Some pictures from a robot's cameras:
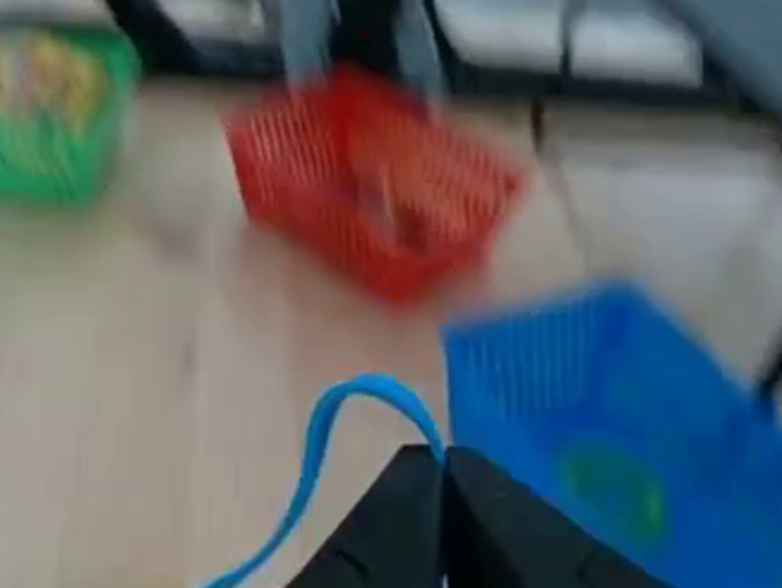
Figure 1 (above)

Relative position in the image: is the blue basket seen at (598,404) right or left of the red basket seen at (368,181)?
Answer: Right.
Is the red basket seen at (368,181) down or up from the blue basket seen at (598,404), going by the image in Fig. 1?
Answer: Up.
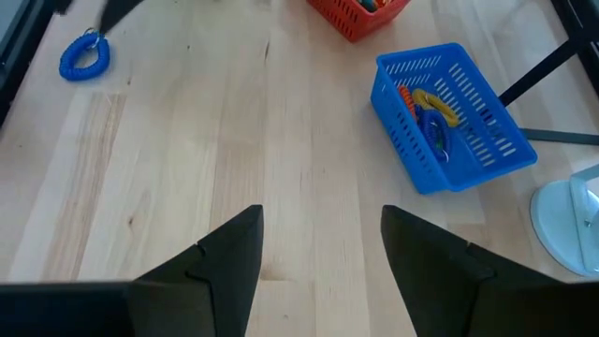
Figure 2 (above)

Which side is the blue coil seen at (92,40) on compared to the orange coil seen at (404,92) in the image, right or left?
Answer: Left.
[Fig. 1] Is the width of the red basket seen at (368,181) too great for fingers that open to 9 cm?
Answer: Yep.
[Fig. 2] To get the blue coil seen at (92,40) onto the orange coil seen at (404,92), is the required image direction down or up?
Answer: Down.
